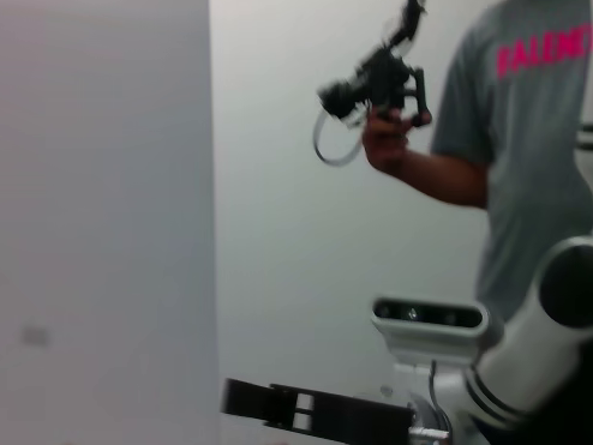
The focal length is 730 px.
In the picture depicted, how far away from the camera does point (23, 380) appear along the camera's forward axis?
2.741ft

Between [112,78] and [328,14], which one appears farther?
[328,14]

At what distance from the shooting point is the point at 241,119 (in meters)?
2.682

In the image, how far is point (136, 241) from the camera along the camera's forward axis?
2.846 ft

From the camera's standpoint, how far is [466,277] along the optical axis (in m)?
2.512

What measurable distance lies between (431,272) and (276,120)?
0.781 metres

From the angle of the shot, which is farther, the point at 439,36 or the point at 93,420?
the point at 439,36

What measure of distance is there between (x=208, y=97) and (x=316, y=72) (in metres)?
1.891

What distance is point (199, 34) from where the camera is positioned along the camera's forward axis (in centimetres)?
90.8

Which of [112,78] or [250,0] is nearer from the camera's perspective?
[112,78]

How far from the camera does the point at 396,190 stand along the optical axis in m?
2.598

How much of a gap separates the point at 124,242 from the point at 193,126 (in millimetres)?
166

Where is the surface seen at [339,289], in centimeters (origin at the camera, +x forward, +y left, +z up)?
(249.6, -14.5, -23.0)

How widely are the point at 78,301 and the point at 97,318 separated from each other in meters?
0.030

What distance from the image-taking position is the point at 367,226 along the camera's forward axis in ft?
8.391

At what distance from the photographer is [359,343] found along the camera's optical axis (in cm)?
244.8

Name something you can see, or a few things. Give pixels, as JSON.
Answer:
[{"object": "person", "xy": [517, 149]}]

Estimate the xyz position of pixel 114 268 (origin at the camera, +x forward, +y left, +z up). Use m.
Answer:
(0.861, 0.216, -0.054)
